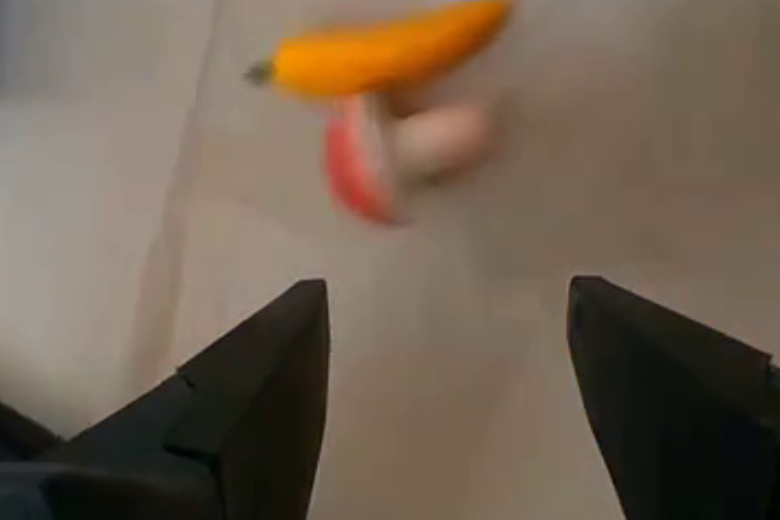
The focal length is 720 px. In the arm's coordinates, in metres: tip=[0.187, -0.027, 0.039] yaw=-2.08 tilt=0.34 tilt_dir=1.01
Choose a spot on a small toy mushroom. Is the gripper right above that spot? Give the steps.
Small toy mushroom: pixel (388, 155)
Going straight down, the gripper lands at: (507, 205)
Error right in the image: about -0.021 m
Error up in the image: about 0.015 m
Image right, in the arm's axes = (cos(yaw), sin(yaw)) = (cos(-2.08), sin(-2.08)) = (-0.487, -0.873)
Image up, in the arm's axes = (-sin(yaw), cos(yaw)) = (0.873, -0.487)
Move = error right * image right + error up * image up = -0.021 * (-0.487, -0.873) + 0.015 * (0.873, -0.487) = (0.023, 0.011) m
New position = tip + move = (0.187, -0.027) + (0.023, 0.011) = (0.210, -0.016) m
Distance to move = sqrt(0.023^2 + 0.011^2) = 0.025 m
Lined up (within 0.02 m)? 0.025 >= 0.02, so no
